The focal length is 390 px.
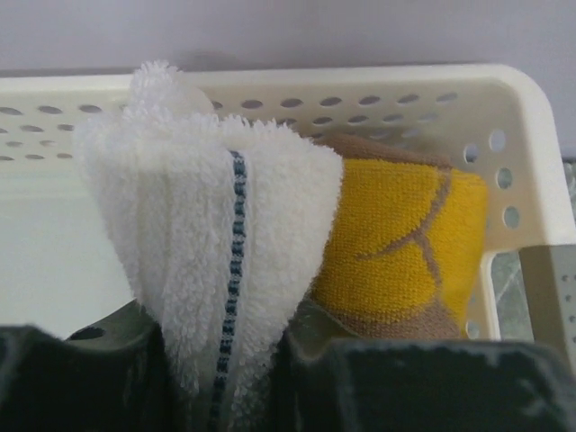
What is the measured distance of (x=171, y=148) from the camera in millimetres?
76

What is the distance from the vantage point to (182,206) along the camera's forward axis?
3.00 inches

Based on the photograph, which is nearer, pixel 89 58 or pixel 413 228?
pixel 413 228

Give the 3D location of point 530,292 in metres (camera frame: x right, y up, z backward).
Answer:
(0.078, -0.025, -0.132)

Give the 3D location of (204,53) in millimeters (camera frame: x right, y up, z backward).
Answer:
(-48, 92, -217)

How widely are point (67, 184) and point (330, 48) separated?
0.162 metres

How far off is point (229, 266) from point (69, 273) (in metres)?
0.145

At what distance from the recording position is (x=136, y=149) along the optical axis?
2.97 inches

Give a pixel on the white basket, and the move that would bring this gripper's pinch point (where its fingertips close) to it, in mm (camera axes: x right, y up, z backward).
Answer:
(411,90), offset (63, 62, 7)

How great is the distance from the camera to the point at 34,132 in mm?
147

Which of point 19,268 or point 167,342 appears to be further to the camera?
point 19,268

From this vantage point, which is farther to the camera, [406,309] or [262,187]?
[406,309]

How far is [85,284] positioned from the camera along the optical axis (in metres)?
0.183

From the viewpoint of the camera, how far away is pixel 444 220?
134mm

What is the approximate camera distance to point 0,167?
6.95 inches

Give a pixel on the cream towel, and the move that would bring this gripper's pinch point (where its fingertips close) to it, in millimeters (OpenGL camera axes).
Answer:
(203, 225), offset (4, 17, 72)

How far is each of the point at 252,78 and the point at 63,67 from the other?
0.142 m

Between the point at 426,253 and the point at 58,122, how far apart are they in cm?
14.2

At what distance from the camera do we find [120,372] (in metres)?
0.049
